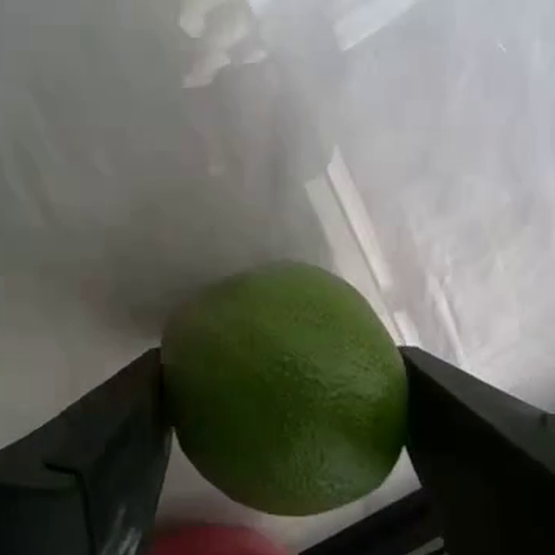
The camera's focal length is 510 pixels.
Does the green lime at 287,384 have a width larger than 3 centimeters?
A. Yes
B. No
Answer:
A
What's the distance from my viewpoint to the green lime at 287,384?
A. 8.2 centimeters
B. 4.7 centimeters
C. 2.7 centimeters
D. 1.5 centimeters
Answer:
A
